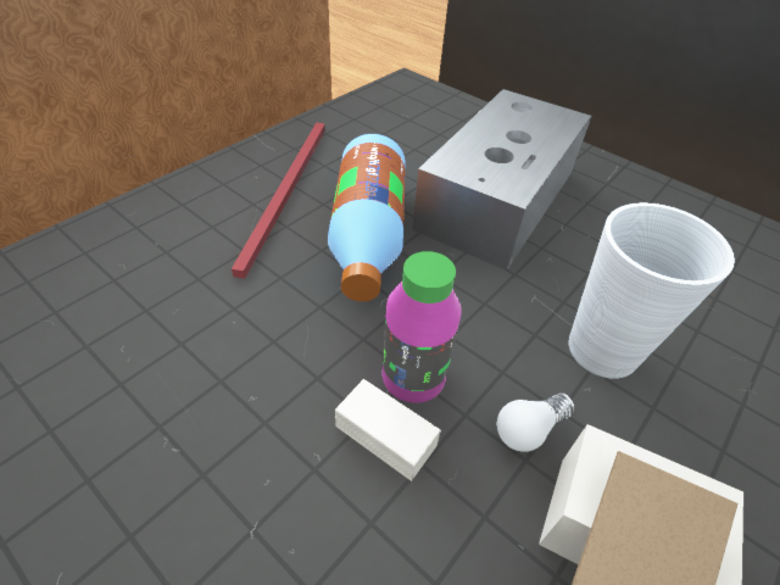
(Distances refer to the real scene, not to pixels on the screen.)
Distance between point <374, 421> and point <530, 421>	9.7 centimeters
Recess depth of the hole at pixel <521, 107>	0.5 centimeters
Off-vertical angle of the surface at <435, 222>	0°
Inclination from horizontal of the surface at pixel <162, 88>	90°
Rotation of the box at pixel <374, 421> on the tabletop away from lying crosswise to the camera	36°
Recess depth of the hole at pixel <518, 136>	0.9 centimeters
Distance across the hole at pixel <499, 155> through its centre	2.7 centimeters
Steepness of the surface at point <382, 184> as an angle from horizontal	21°
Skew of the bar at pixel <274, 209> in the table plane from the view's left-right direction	80°
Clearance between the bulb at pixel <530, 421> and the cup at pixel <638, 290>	4.5 centimeters
